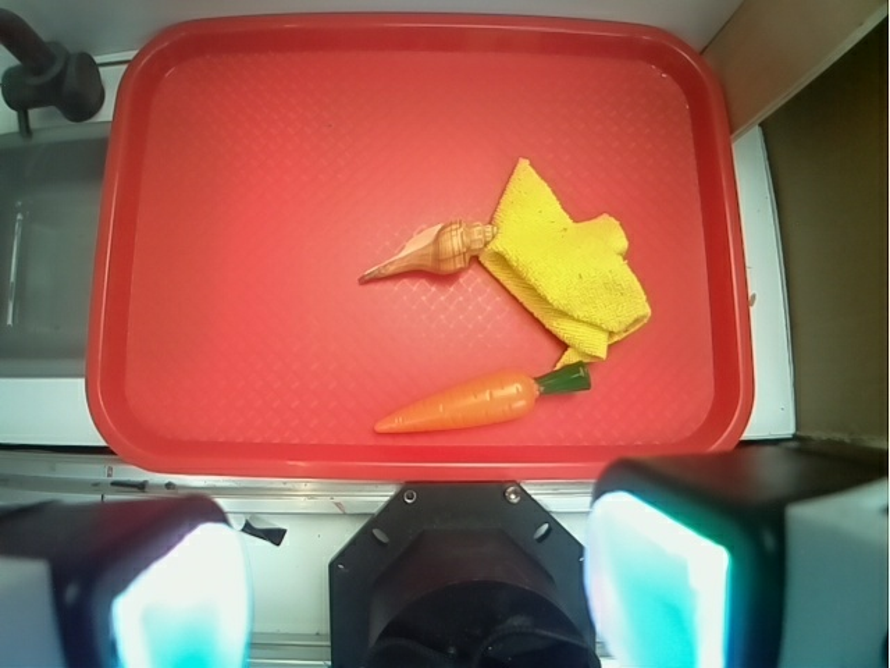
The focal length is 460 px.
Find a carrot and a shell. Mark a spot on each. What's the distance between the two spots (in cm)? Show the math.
Carrot: pixel (473, 401), depth ~ 26.2 cm
Shell: pixel (434, 251), depth ~ 26.5 cm
Offset in the image plane ~ 8.9 cm
Depth offset = 26.5 - 26.2 = 0.3 cm
Distance = sqrt(offset in the image plane**2 + depth offset**2) = sqrt(8.9**2 + 0.3**2) = 8.9 cm
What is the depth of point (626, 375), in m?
0.29
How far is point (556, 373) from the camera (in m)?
0.27
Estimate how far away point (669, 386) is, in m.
0.29
